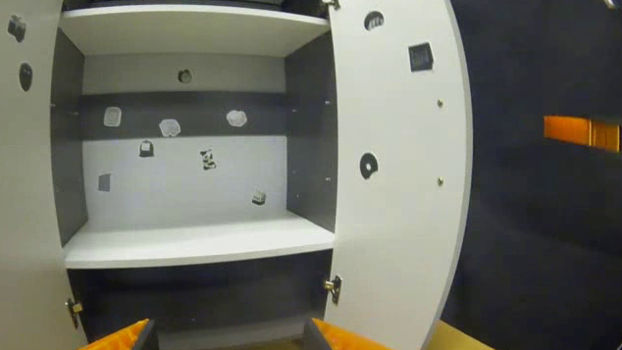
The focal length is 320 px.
Q: So how far away from us is the cabinet at <194, 125> in this picture? Measure in millimeters. Number only.
A: 680
Q: Determine the distance from the cabinet at <194, 125> to the point at <32, 255>. Measure in millimeters. Number only.
A: 501
Q: Check: the point at <141, 282> nearer than 1000 millimeters to camera?
A: Yes.
Q: Depth estimate for the point at <158, 12>, please. Measure in millimeters. Number only.
A: 401
Q: Distance, the point at <103, 121> to the point at <397, 313>? Measure in millimeters. Number only.
A: 704
Q: How far is it from the point at <373, 146> over to the point at <158, 12>? Measure in millimeters. Number only.
A: 412
Q: What's the camera depth reading for the point at <32, 255>? Measure in millimeters. Number only.
A: 240
Q: The point at <373, 146> or the point at <397, 313>, farther from camera?
A: point at <373, 146>
